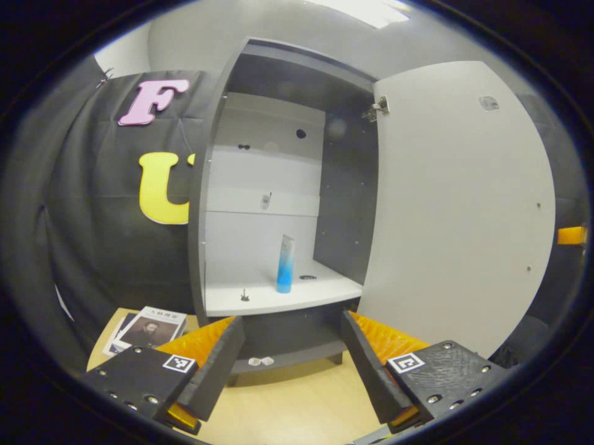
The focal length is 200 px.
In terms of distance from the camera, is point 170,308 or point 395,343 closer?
point 395,343

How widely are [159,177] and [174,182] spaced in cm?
2.0

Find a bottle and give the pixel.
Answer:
(286,263)

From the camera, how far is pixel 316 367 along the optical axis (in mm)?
189

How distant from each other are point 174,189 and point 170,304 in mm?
153

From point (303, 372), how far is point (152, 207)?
0.933ft

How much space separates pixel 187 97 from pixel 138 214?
0.597ft

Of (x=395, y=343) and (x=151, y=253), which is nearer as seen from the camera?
(x=395, y=343)

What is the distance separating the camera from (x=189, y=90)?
0.590 ft

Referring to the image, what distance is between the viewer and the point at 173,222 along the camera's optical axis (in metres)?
0.185

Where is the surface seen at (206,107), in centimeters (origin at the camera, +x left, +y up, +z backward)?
(11.7, 17.2, -19.7)

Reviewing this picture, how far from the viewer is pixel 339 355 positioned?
0.212 m

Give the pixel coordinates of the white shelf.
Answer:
(280,296)

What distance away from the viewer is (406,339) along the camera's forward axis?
0.253 ft

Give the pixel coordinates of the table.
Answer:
(292, 414)

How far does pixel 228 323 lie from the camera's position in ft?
0.349

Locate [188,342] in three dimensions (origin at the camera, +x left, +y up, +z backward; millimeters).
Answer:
(59, -74, -77)

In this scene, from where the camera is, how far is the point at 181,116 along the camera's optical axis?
18.2 cm

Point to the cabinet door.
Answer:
(453, 210)

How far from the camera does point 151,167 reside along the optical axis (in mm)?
169
